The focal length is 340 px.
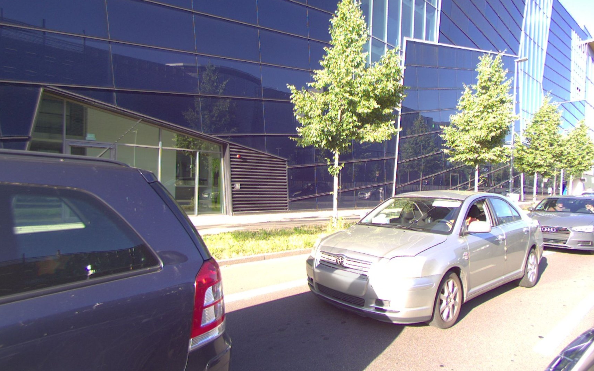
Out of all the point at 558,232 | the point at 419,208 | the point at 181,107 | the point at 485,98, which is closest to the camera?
the point at 419,208

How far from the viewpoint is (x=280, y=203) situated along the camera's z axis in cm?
1439

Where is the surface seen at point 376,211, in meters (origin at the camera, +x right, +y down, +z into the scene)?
(1.20, 0.39, 5.24)

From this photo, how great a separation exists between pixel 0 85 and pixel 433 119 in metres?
21.3

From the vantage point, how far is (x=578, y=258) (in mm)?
7661

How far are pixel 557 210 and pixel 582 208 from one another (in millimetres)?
732

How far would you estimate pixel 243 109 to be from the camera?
13.0 meters

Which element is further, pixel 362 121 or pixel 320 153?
pixel 320 153

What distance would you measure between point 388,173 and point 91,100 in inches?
576

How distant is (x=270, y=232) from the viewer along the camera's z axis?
9.50 metres

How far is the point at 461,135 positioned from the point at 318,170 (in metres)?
6.67

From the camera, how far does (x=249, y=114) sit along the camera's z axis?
13.2 metres

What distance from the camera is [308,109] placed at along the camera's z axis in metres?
9.87

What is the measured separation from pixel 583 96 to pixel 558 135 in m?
37.3

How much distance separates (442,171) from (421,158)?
2.84 meters

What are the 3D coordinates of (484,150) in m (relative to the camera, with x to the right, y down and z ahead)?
(8.78, -1.58, 16.28)

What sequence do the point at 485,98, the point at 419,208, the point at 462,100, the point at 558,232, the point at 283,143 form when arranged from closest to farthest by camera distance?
the point at 419,208 → the point at 558,232 → the point at 283,143 → the point at 485,98 → the point at 462,100

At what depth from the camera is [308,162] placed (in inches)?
604

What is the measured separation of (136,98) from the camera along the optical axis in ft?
34.5

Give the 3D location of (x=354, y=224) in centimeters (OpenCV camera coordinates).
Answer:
(81, 53, 488)

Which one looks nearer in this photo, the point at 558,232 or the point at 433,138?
the point at 558,232

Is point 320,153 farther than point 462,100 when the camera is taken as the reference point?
No

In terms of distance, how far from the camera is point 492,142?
1673 centimetres
